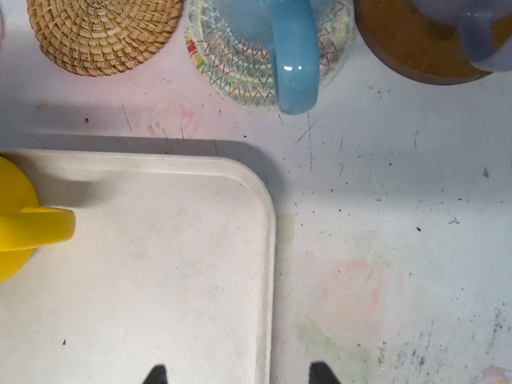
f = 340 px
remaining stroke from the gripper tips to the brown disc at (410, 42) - 15.1 centimeters
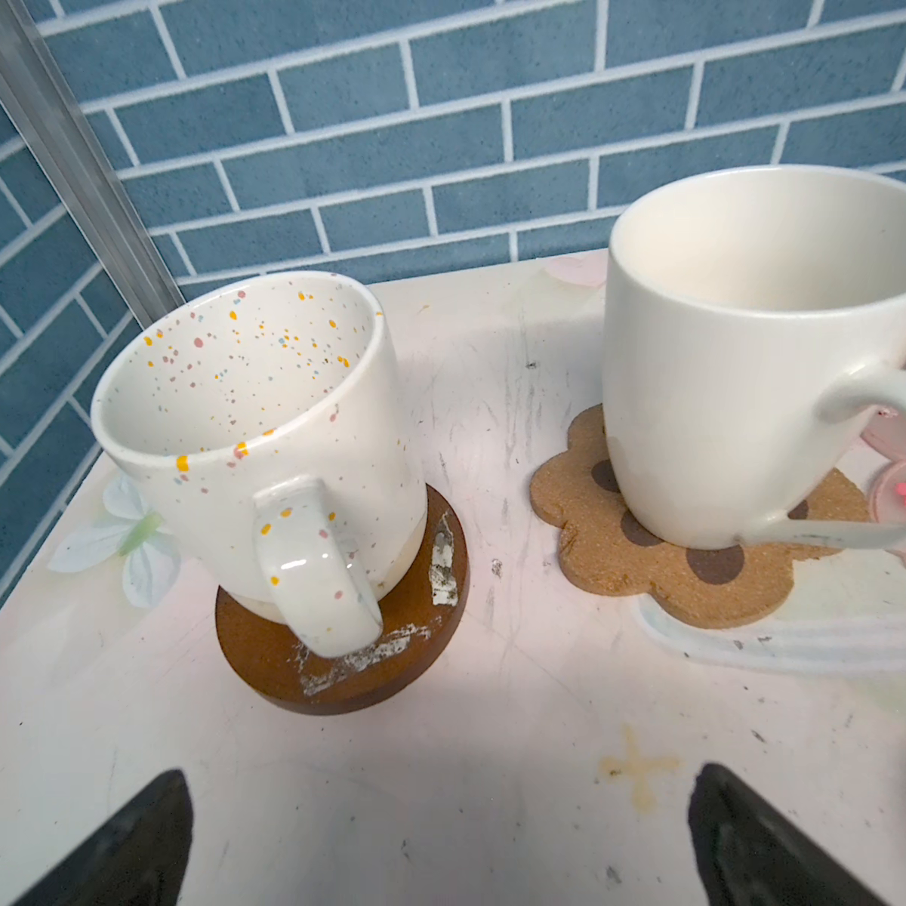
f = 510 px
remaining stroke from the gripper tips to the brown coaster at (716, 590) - 8.9 centimeters
